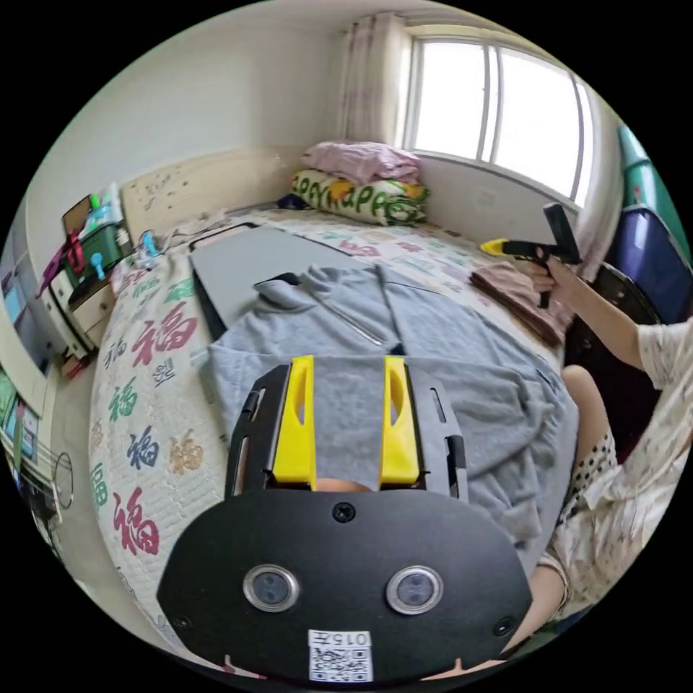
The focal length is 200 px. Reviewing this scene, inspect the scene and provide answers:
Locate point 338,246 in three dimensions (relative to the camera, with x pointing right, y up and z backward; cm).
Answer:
(-4.0, 42.4, -73.9)

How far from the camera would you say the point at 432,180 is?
3.503ft

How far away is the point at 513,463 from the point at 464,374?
0.576 feet

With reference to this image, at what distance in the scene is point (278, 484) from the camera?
0.198 ft

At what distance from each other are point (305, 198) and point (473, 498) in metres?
1.846

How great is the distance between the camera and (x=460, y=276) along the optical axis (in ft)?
2.197

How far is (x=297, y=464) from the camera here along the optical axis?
0.064 metres

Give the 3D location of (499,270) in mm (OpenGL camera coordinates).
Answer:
(585, 323, -619)

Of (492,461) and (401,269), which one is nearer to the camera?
(492,461)

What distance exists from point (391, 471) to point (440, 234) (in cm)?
150.4

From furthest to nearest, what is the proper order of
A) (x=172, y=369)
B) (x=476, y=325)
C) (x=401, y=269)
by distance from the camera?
1. (x=401, y=269)
2. (x=476, y=325)
3. (x=172, y=369)

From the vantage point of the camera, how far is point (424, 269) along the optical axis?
2.163ft

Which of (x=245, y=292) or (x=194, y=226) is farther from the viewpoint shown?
(x=194, y=226)

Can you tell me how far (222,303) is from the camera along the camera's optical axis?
444 mm

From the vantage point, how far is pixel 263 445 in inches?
2.70

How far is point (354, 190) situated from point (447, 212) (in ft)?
2.308

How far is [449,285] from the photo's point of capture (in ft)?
1.964

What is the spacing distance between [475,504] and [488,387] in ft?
0.670

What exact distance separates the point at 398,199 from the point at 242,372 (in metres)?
1.318

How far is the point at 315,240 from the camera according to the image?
2.594 feet

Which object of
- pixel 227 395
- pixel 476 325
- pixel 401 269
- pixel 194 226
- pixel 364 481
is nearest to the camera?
pixel 364 481

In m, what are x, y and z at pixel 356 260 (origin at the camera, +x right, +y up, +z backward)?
(0.028, 0.298, -0.614)
